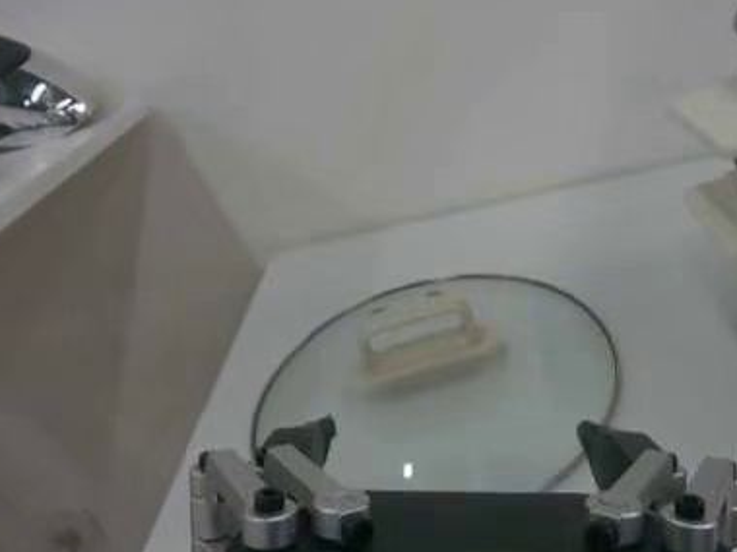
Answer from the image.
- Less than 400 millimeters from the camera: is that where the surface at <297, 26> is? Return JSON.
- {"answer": false}
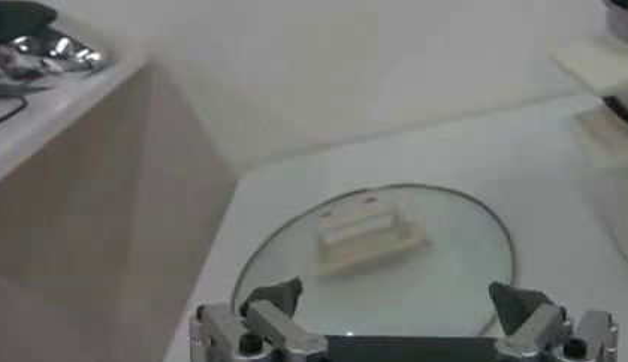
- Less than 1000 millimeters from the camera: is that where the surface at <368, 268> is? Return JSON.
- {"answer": true}
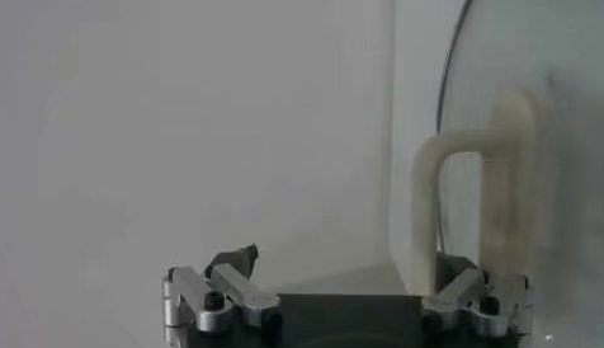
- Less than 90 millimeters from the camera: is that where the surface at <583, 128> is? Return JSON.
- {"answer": false}
